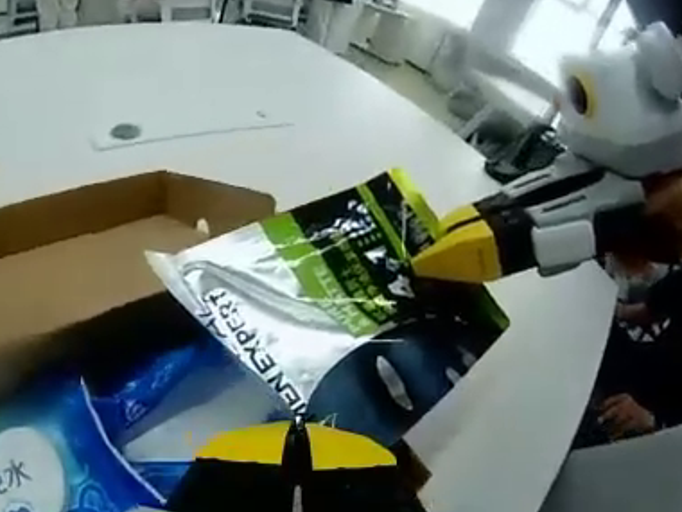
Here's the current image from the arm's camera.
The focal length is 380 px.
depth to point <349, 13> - 3123mm
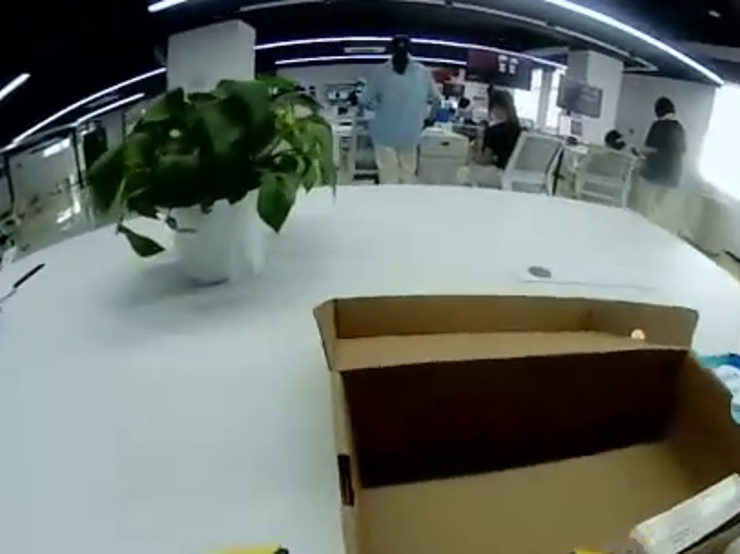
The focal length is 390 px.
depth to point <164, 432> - 288mm
